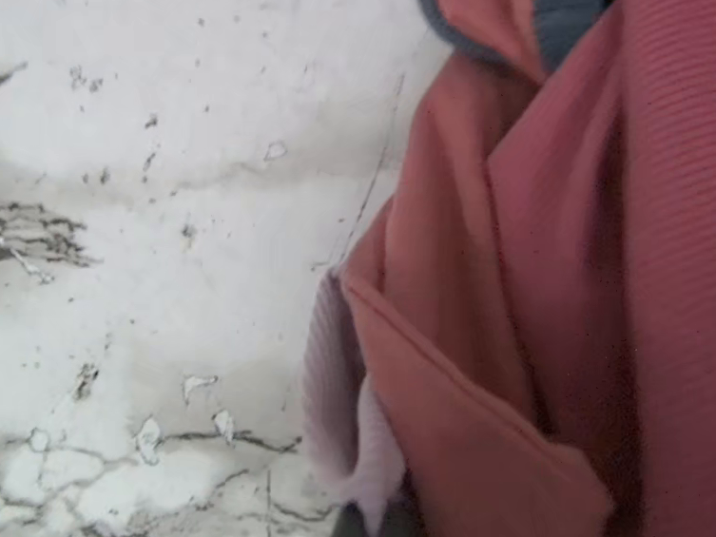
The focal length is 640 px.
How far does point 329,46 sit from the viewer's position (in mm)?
177

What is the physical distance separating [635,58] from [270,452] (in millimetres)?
119

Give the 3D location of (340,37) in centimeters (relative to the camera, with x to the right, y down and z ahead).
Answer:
(-0.5, -6.3, 17.7)

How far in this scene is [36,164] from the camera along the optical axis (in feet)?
0.576

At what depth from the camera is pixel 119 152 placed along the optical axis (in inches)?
6.90

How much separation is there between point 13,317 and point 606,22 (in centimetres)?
15.7

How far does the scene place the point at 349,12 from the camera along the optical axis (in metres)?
0.178

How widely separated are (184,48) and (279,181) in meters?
0.046

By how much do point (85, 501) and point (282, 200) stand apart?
8.3 centimetres

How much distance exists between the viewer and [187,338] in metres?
0.169

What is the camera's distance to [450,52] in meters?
0.174

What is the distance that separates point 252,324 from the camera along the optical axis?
168mm

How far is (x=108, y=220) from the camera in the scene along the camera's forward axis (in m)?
0.173

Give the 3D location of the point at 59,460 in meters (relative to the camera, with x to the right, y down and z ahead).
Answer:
(-0.073, 0.043, 0.167)

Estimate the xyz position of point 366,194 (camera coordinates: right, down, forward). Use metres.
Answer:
(0.003, -0.020, 0.171)

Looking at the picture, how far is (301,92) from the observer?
17.5 cm
